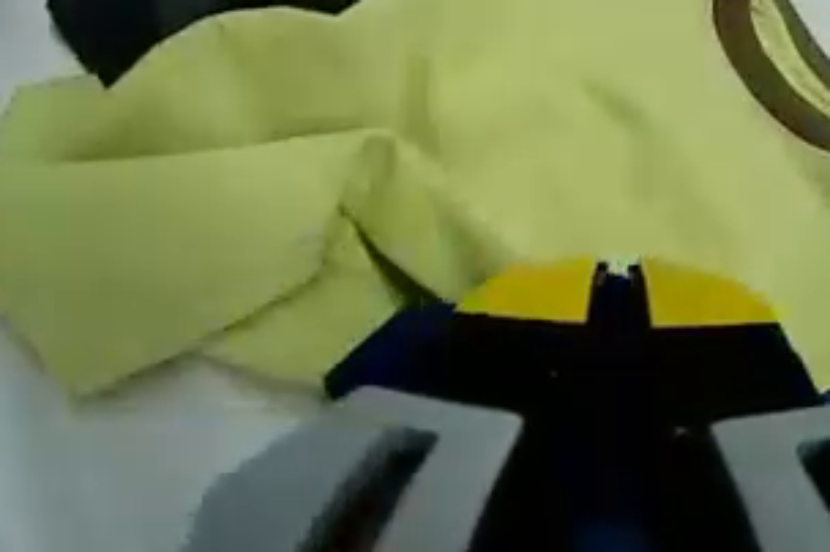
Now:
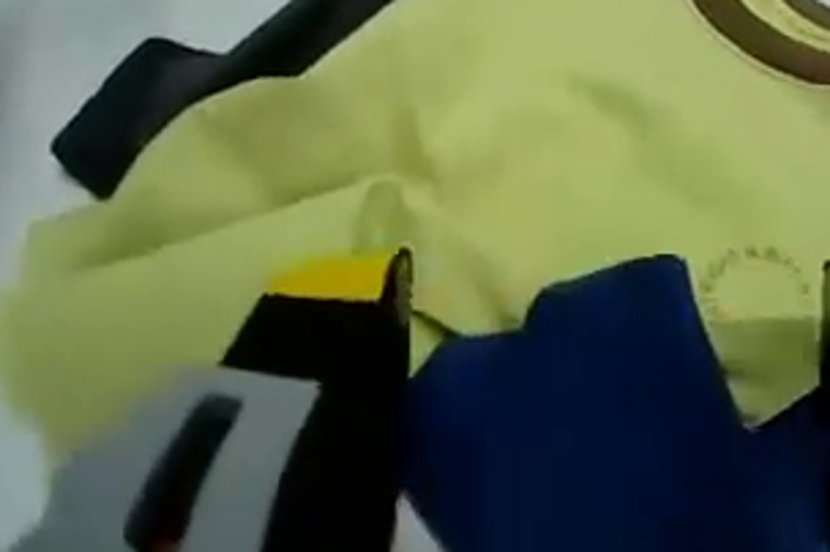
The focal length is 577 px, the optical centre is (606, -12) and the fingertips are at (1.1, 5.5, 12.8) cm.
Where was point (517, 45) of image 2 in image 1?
[542, 29]
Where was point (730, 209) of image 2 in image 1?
[702, 248]
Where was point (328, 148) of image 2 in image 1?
[337, 92]
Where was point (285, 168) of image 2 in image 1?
[290, 102]
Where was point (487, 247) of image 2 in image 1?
[469, 224]
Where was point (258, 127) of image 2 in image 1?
[275, 54]
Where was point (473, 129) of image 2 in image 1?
[482, 106]
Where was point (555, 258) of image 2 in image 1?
[531, 251]
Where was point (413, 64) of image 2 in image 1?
[441, 25]
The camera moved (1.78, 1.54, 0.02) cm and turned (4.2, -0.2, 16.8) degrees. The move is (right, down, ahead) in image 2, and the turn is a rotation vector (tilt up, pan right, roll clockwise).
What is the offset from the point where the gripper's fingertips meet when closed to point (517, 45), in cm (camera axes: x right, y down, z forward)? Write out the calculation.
In image 1: (542, 29)
Lens distortion: small
Corrected for the turn = (542, 29) rotated by (-4.2, 0.2, -16.8) degrees = (564, 88)
Disparity in x = 564 − 517 = 47 px
Pixels from centre = 564 − 606 = -42 px
Depth = (focal length × move right − pixels from centre × move ahead) / disparity = (577 × 1.78 − (-42) × 0.02) / 47 = (1027.06 − (-0.84)) / 47 = 1027.9 / 47 = 21.9 cm
Right of the camera = (x − centre x) × depth / focal length = (517 − 606) × 21.9 / 577 = -3.4 cm
Down from the camera = (y − centre y) × depth / focal length = (45 − (-12)) × 21.9 / 577 = 2.2 cm
Offset = (right, down, depth) − fingertips = (-3.4, 2.2, 21.9) − (1.1, 5.5, 12.8) = (-4.5, -3.3, 9.1) cm
Would closing now pinch that exact spot? no
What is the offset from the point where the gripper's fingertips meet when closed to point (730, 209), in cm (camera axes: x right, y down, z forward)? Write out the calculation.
In image 1: (702, 248)
Lens distortion: too large to triangulate
Depth by eye ≈ 16.7 cm
Right of the camera ≈ 3.8 cm
Down from the camera ≈ 6.9 cm
Offset = (right, down, depth) − fingertips = (3.8, 6.9, 16.7) − (1.1, 5.5, 12.8) = (2.7, 1.4, 3.9) cm
Would closing now pinch that exact spot? no
